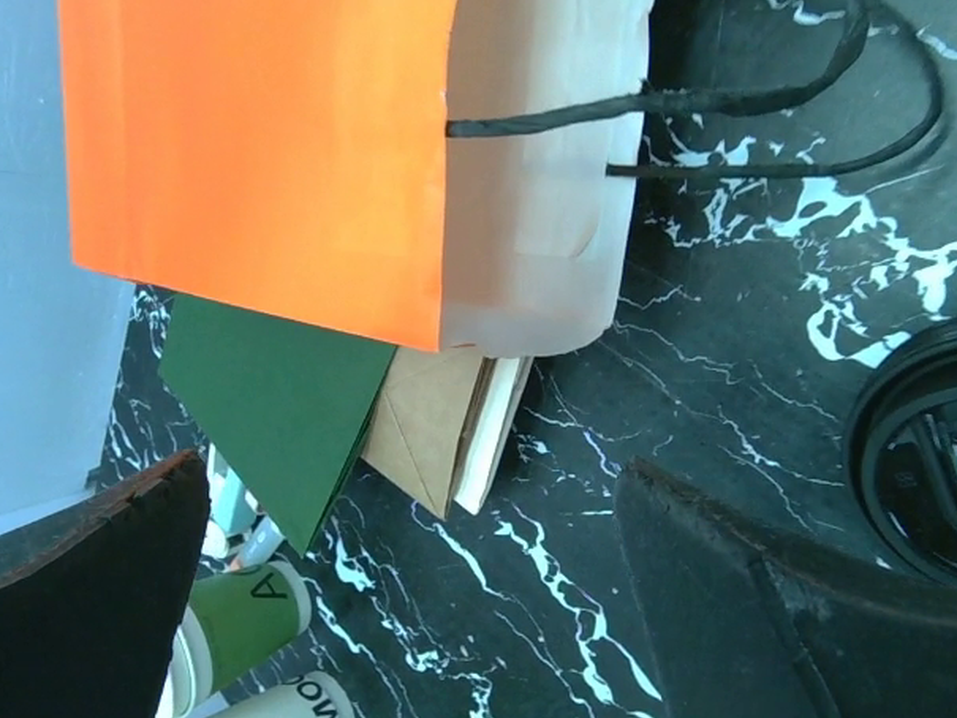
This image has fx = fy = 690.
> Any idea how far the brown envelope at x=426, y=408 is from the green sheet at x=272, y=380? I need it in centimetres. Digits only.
12.7
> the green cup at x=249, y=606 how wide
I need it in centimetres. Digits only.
6.8
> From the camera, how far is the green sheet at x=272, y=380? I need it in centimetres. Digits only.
44.2
